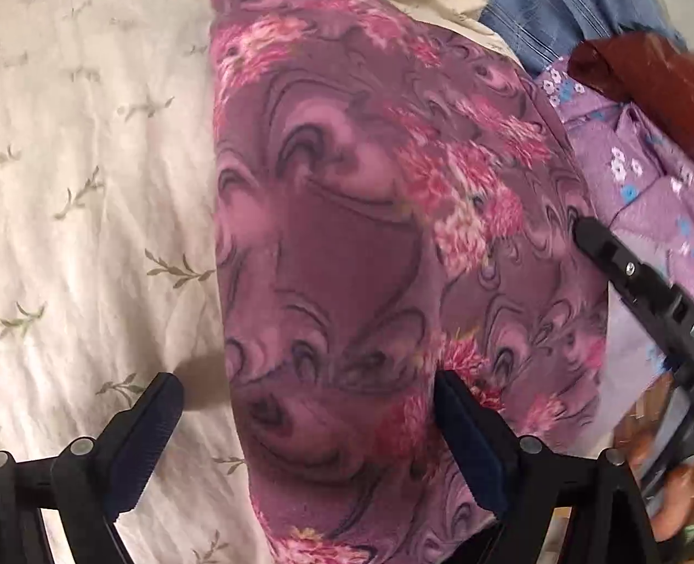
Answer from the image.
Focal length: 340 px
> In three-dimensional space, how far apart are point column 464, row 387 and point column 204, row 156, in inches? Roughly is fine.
around 5 inches
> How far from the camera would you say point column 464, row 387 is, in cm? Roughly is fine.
around 10 centimeters
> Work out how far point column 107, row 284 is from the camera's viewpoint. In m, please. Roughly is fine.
around 0.10 meters
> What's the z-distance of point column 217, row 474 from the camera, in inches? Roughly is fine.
around 4 inches
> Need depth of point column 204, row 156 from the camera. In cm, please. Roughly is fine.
around 12 centimeters
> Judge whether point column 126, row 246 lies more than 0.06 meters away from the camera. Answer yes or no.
yes
